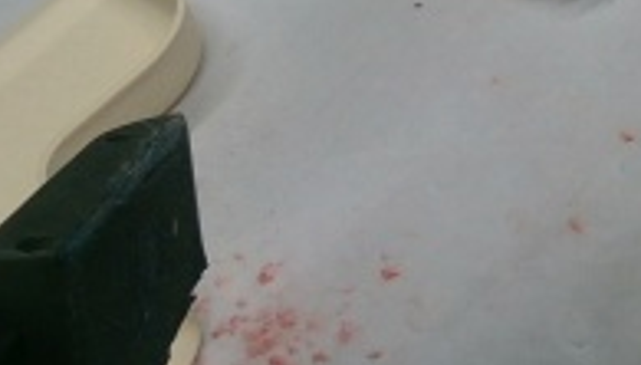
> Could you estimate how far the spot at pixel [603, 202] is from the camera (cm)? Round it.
16 centimeters
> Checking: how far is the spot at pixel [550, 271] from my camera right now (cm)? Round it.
16 centimeters
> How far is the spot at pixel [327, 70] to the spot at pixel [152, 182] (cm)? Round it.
13 centimeters
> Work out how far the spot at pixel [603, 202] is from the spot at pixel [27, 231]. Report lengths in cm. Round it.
13 centimeters
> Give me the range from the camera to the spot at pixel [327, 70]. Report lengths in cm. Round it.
22 centimeters
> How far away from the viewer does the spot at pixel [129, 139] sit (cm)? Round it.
10 centimeters
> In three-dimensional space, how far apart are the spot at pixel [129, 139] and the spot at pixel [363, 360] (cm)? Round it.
8 centimeters
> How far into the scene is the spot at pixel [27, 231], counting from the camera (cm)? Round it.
8 centimeters
